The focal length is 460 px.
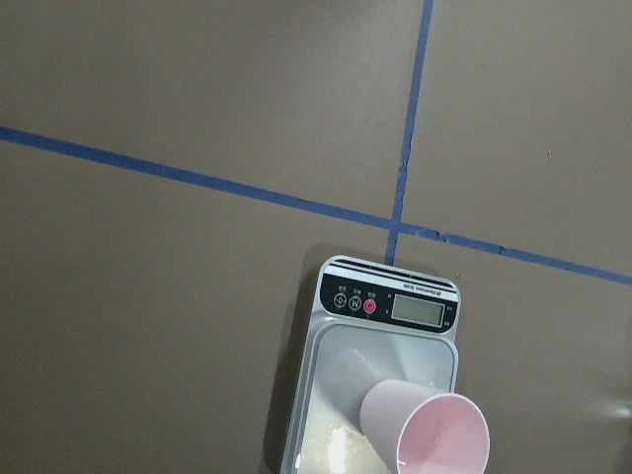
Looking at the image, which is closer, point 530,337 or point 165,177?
point 165,177

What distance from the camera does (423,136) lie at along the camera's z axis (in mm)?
459

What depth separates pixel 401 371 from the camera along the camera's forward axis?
0.408 metres

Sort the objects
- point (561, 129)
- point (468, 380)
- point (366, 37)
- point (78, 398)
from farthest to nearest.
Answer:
1. point (561, 129)
2. point (468, 380)
3. point (366, 37)
4. point (78, 398)

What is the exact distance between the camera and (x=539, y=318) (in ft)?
1.650

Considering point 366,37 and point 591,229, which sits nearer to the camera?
point 366,37

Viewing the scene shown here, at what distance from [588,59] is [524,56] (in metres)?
0.093

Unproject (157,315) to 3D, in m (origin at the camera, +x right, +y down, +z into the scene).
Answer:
(-0.131, 0.062, 0.378)

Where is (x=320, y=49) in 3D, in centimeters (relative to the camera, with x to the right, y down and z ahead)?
(0.4, -17.7, 42.7)

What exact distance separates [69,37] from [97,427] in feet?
1.012

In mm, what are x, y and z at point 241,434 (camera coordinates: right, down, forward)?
(-65, 168, 396)

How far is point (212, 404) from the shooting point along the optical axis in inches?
15.33

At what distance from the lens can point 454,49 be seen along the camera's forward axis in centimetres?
47.3

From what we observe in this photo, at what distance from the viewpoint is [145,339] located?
37.4cm

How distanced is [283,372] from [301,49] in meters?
0.293

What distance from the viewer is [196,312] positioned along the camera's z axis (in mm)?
387

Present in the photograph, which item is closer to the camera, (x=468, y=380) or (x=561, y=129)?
(x=468, y=380)

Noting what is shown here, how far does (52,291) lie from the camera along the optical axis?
1.162 ft

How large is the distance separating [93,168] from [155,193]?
0.050m

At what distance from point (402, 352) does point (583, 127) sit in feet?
1.134

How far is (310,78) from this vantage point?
0.423 m

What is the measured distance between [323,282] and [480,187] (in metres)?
0.206

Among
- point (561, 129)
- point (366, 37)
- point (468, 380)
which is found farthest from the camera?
point (561, 129)
